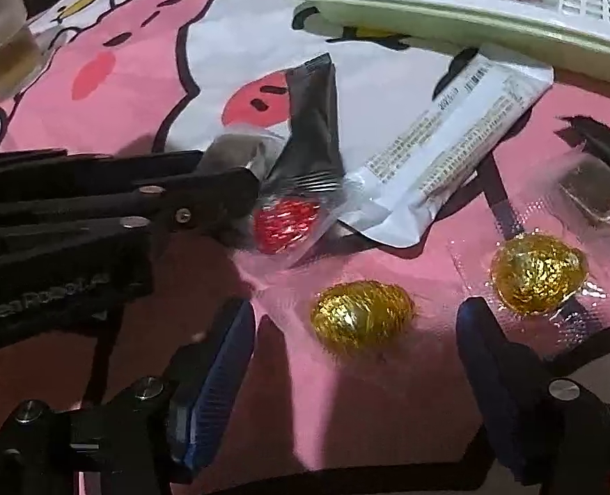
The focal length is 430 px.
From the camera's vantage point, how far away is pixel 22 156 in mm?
146

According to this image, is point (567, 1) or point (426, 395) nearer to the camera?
point (426, 395)

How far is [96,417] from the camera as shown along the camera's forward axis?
73 mm

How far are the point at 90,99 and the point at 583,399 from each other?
11.78 inches

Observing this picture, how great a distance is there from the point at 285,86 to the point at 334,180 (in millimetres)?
93

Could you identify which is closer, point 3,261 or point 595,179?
point 3,261

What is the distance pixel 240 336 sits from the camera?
4.15 inches

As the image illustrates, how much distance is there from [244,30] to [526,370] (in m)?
0.260

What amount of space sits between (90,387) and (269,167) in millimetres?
109

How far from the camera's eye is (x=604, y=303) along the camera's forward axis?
4.52 inches

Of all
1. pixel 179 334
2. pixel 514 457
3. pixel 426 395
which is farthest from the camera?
pixel 179 334

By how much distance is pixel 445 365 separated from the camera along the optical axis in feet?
0.393

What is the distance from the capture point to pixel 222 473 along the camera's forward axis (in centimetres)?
11.6

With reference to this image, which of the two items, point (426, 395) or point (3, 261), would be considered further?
point (426, 395)

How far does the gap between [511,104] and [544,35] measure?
0.126 feet

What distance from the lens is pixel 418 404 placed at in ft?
0.378

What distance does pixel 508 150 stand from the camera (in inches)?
6.22

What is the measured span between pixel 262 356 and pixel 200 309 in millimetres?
30

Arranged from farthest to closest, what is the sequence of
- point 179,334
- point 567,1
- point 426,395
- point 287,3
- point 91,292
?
point 287,3 → point 567,1 → point 179,334 → point 426,395 → point 91,292

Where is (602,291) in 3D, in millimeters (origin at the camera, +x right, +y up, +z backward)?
(97, -18, -117)

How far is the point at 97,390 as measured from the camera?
0.138 metres

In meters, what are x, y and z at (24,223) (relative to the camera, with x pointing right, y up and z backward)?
(-0.073, 0.004, -0.093)

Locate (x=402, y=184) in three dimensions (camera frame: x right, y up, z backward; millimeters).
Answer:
(35, 22, -150)
